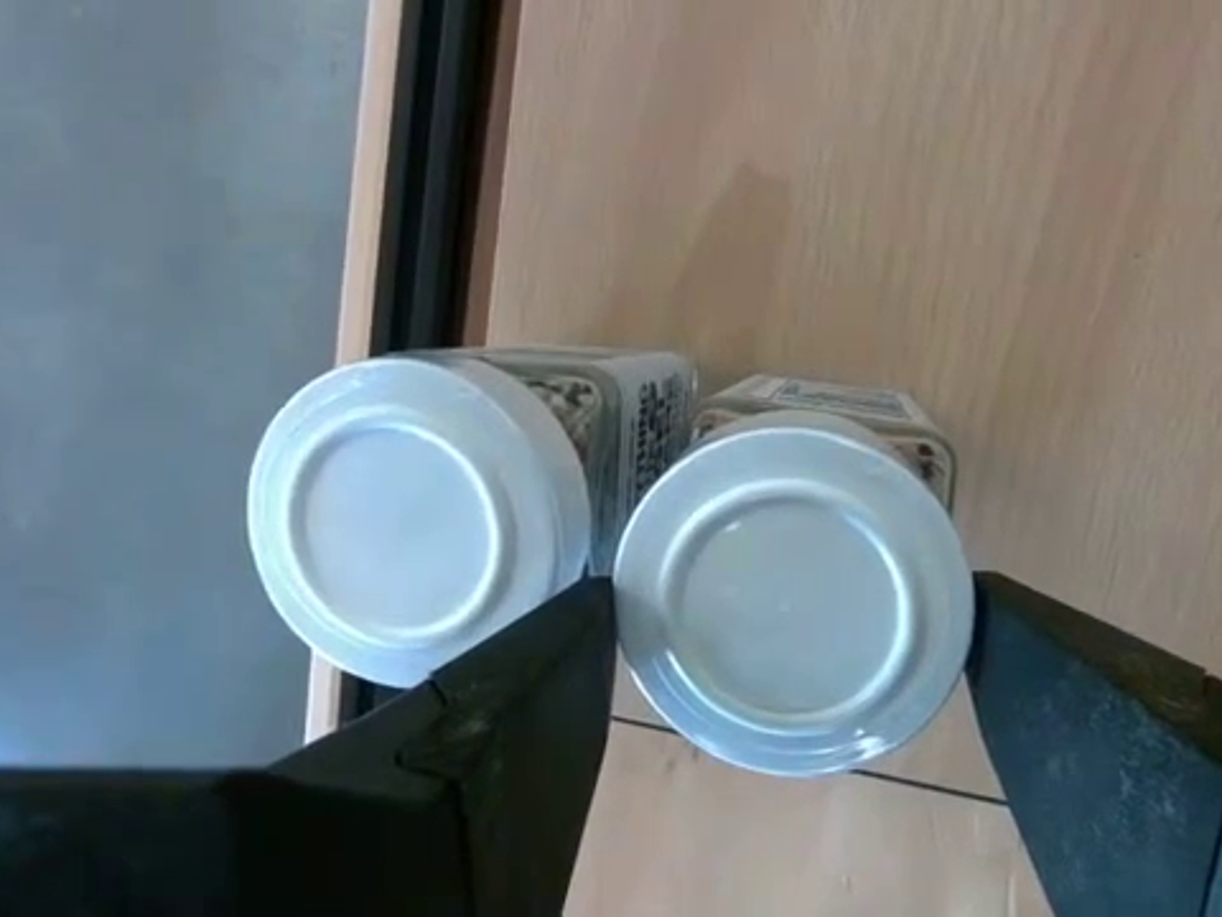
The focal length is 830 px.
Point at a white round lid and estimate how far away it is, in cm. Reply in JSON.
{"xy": [795, 576], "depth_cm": 10.3}
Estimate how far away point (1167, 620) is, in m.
0.197
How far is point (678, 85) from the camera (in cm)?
19.6
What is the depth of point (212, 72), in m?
0.273
